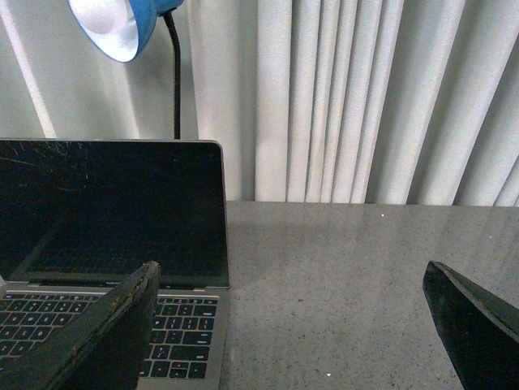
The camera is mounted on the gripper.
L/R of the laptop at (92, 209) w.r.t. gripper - left
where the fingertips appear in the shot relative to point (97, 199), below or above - below
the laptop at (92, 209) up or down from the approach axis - down
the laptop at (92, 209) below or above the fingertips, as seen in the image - above
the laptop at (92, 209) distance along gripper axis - 22.9 centimeters
